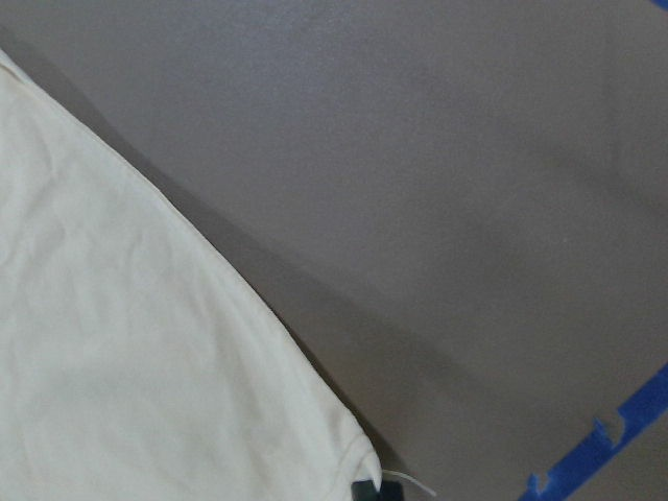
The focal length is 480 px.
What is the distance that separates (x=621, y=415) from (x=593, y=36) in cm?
13.8

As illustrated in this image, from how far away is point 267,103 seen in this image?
21.6 centimetres

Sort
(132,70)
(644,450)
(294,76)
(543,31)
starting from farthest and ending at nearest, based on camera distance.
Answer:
(132,70) > (294,76) > (543,31) > (644,450)

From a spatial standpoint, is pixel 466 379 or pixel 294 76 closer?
pixel 466 379

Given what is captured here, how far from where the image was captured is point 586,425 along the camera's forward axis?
170mm

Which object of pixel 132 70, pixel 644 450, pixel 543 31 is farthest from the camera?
pixel 132 70

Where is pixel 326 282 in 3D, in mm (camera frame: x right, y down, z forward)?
(-4, 14, 202)

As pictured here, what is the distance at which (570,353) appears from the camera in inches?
6.84

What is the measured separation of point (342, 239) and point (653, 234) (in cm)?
11.3

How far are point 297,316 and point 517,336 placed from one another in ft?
0.285

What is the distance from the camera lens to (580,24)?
0.595 feet

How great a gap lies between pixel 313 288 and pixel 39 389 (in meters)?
0.149

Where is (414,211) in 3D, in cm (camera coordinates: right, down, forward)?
(3.2, -1.5, 19.4)

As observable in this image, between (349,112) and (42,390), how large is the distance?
0.198m

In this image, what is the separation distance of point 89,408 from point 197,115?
0.483ft

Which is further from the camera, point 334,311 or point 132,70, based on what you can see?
point 132,70

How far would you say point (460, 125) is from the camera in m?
0.191

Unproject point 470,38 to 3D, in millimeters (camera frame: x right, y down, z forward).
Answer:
(54, -84, 193)

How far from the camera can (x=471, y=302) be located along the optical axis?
0.185m

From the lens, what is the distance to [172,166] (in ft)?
0.746

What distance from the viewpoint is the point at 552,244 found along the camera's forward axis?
178mm

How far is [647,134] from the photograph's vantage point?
172mm

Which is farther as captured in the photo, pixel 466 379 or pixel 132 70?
pixel 132 70
